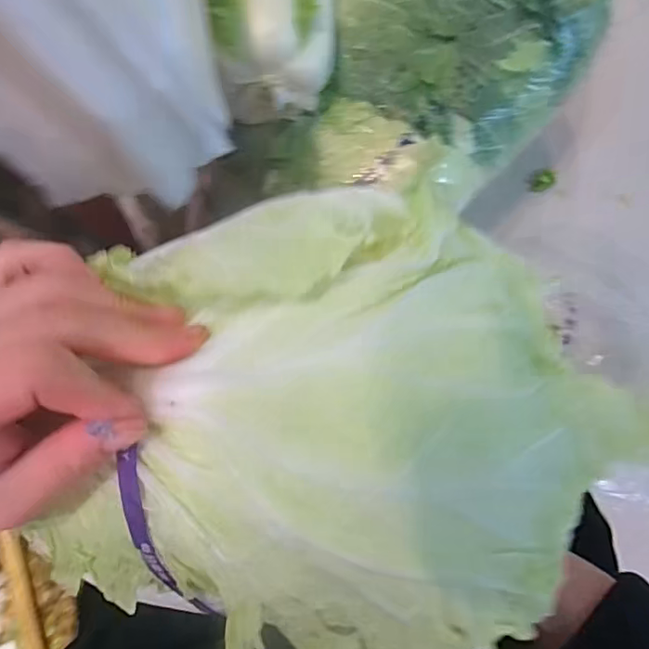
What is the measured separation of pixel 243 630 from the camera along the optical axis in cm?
16.3

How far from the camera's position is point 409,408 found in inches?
5.58

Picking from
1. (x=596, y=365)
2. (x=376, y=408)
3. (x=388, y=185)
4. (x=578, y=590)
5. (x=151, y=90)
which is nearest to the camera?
(x=376, y=408)

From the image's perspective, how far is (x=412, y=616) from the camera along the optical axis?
14.6cm

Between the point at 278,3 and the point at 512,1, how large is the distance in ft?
0.921

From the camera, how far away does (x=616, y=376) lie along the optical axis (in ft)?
2.647

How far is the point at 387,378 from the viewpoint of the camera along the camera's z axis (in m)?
0.141

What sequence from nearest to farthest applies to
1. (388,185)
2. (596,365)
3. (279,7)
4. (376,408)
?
1. (376,408)
2. (279,7)
3. (388,185)
4. (596,365)

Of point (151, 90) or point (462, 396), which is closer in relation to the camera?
point (462, 396)

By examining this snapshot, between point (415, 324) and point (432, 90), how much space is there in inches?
21.77

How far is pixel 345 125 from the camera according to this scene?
61.1 cm

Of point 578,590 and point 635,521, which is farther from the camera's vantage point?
point 635,521

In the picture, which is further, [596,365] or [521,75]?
[596,365]

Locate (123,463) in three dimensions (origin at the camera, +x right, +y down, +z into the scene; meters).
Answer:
(-0.072, 0.050, 0.180)

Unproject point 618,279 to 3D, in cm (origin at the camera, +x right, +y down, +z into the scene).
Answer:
(44.8, -7.1, 85.0)

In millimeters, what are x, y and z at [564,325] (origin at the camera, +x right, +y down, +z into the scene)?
(355, 0, 823)

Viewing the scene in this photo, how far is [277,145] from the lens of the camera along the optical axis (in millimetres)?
629

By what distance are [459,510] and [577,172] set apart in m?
0.887

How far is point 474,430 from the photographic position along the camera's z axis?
0.477 ft

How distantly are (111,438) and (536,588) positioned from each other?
0.433 ft

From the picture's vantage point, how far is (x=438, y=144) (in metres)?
0.601

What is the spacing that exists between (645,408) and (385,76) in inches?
23.67

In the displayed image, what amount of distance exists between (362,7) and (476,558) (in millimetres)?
650
